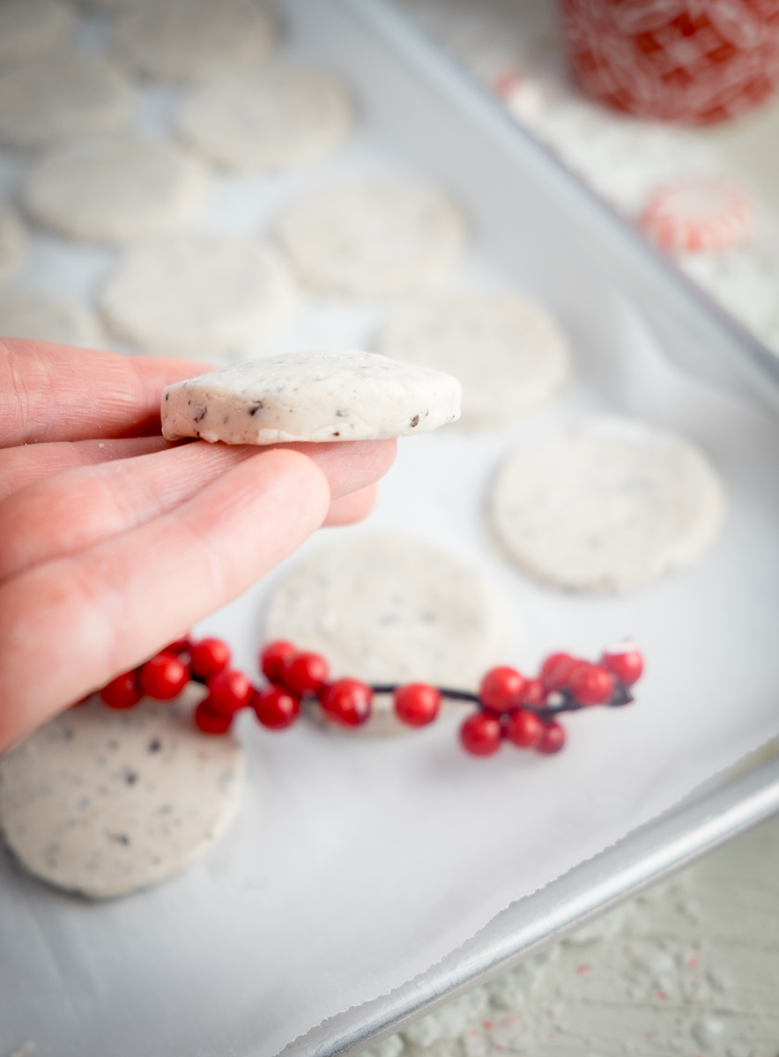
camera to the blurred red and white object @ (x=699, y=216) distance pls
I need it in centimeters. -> 34.1cm.
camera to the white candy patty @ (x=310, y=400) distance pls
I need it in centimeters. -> 19.6cm.
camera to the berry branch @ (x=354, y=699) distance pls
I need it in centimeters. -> 23.5cm.
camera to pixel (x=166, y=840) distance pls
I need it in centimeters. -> 22.8cm.
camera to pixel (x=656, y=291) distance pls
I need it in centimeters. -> 28.3cm.
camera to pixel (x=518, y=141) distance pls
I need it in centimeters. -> 31.5cm.
